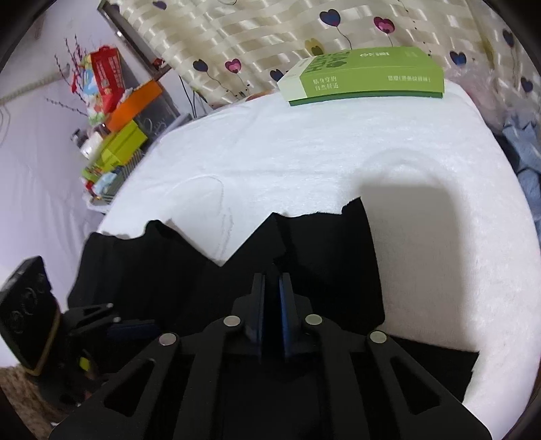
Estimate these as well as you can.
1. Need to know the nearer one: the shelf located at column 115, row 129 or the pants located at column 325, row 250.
The pants.
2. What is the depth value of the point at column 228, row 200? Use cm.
21.1 centimeters.
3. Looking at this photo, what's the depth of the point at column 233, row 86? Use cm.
46.8 centimeters.
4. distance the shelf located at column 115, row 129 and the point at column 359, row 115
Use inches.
33.4 inches.
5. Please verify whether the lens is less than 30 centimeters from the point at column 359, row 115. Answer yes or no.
Yes.
